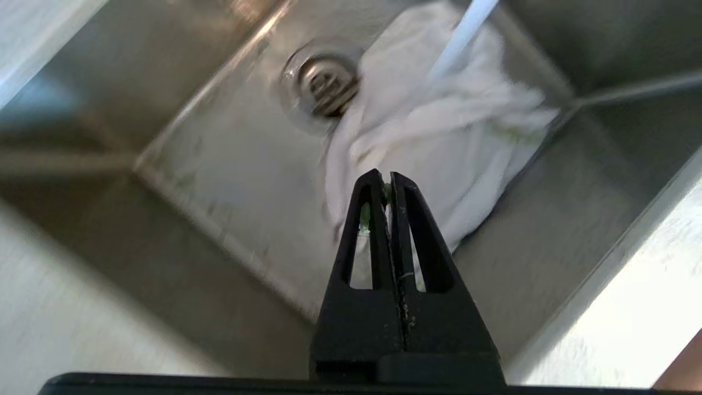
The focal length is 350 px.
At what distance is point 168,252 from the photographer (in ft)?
1.137

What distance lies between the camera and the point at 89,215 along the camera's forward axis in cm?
30.2

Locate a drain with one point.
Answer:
[323,82]

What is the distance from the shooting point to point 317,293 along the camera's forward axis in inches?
17.80

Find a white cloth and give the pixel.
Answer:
(439,126)

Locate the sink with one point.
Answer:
[219, 181]

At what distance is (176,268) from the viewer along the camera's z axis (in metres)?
0.334

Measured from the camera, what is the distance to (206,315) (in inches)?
12.02
